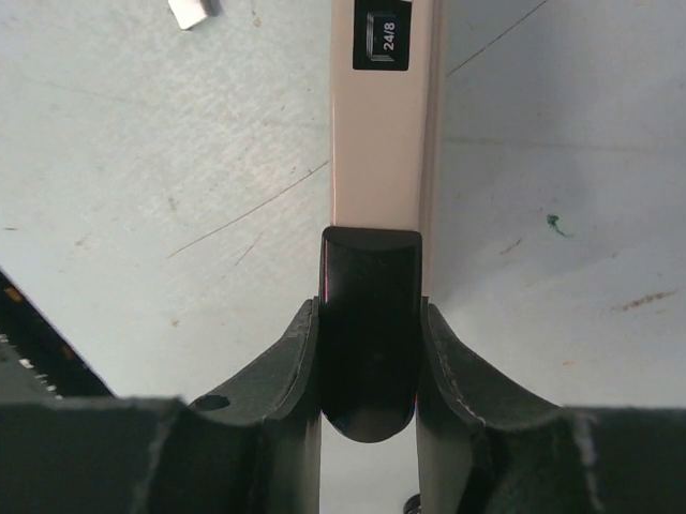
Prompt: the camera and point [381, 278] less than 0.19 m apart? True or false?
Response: true

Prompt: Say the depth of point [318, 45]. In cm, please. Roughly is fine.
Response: ~16 cm

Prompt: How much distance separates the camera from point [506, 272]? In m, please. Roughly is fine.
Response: ~0.18 m

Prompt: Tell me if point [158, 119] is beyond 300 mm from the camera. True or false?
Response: false

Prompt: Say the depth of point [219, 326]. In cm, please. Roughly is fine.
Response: ~23 cm

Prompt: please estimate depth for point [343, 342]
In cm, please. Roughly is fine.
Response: ~12 cm

